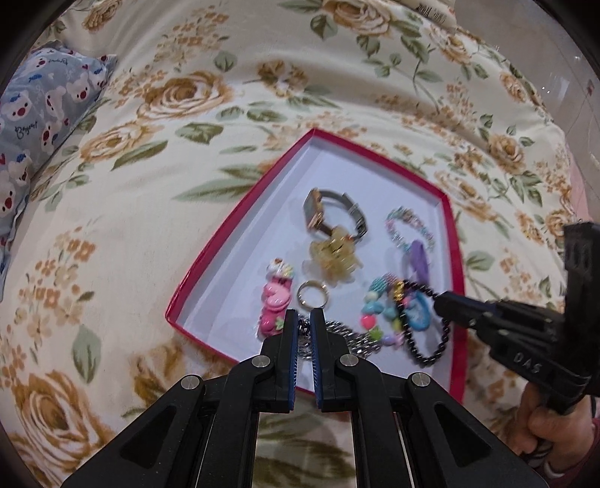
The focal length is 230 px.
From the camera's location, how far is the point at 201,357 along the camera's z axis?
0.132 meters

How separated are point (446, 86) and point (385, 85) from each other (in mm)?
187

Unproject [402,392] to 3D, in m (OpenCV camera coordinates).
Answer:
(0.032, 0.044, 0.061)

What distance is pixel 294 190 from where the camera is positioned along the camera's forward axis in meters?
0.234

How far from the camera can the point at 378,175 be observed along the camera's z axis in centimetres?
29.2

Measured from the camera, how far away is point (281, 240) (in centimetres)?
19.4

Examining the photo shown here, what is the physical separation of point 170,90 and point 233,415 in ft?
1.602

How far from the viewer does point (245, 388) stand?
61 millimetres

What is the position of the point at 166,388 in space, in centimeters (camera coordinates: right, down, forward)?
(-9.3, 8.8, 11.7)

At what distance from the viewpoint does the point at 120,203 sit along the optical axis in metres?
0.195

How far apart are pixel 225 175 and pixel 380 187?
18.8 cm

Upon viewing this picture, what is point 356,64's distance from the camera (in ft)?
1.126

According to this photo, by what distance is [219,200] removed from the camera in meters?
0.205

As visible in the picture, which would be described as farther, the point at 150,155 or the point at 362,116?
the point at 362,116

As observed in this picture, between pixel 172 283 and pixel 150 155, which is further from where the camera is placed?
pixel 150 155

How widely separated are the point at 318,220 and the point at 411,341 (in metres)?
0.126

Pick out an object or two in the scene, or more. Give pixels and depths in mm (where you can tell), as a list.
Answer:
- blue hair tie [420,312]
- pink cartoon charm [276,300]: 150 mm

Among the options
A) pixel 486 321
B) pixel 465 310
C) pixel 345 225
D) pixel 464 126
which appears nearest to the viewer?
pixel 486 321
